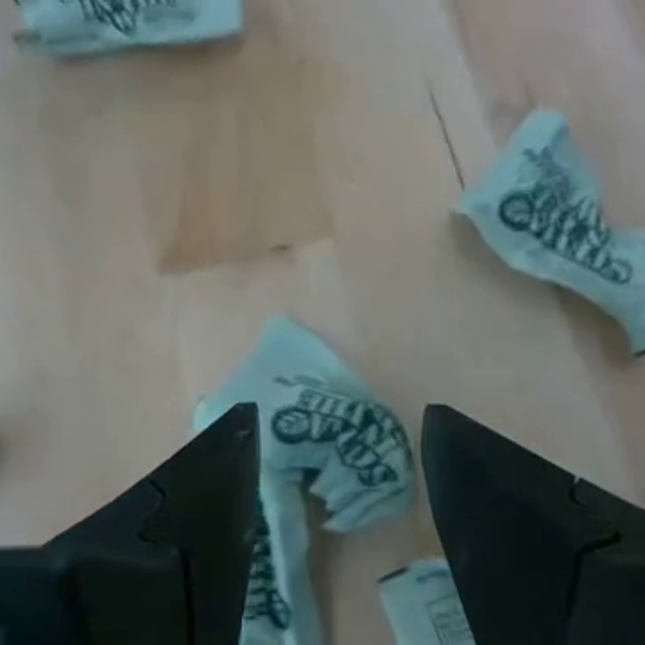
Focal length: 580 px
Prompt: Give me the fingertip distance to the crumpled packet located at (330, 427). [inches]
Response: 0.3 in.

